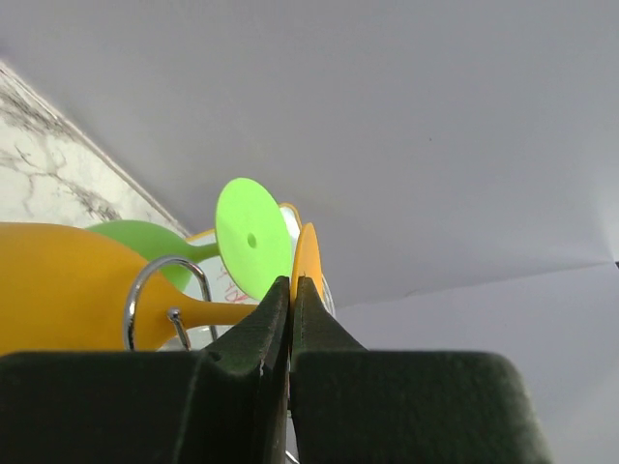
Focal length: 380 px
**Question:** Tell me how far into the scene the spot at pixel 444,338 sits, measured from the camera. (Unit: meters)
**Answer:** 1.023 m

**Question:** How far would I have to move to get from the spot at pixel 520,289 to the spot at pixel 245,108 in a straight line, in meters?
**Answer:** 0.873 m

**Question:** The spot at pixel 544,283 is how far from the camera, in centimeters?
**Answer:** 99.9 cm

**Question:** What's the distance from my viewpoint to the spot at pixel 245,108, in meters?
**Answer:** 0.538 m

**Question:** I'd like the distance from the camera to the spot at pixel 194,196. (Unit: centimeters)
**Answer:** 70.1 cm

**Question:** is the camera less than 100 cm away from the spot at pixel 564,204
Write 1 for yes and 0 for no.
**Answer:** 1

